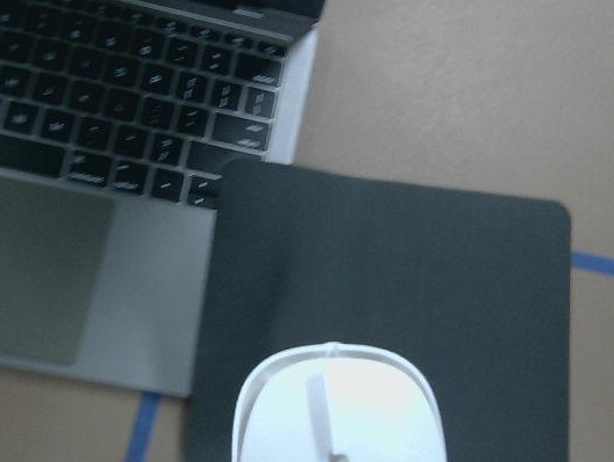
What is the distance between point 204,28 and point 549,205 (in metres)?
0.226

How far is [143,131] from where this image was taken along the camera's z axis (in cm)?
29.0

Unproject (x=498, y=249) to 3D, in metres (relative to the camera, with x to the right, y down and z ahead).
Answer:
(0.111, 0.011, 0.312)

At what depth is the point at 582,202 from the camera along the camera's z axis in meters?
0.326

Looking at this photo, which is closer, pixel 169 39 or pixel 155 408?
pixel 155 408

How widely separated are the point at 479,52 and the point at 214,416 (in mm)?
262

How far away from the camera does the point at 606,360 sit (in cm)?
31.1

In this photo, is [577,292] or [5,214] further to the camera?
[577,292]

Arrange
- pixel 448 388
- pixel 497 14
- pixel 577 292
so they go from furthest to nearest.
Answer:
pixel 497 14, pixel 577 292, pixel 448 388

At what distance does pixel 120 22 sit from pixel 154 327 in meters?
0.169

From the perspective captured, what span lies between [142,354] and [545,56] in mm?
298

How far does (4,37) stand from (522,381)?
0.340 metres

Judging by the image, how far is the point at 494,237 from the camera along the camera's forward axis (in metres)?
0.313

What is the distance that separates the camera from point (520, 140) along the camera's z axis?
328mm

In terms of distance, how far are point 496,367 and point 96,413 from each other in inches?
8.46

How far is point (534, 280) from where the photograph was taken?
0.312 m

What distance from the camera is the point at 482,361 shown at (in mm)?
300

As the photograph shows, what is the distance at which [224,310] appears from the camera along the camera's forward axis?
281 millimetres

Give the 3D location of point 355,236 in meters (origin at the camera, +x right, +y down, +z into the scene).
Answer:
(0.027, 0.003, 0.301)

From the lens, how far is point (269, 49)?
30.8cm

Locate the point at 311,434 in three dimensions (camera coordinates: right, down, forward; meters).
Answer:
(0.001, 0.064, 0.169)

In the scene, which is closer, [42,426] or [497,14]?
[42,426]

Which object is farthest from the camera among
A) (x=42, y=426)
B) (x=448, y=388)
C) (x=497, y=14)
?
(x=497, y=14)
